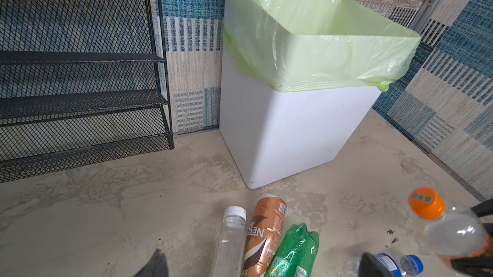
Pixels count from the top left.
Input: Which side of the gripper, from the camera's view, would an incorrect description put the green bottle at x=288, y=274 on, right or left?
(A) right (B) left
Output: B
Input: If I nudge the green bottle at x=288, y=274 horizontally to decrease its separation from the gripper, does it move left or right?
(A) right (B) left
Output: B
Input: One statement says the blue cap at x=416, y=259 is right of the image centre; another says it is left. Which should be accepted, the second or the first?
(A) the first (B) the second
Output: A
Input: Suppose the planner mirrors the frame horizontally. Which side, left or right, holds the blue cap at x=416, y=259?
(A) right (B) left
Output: B
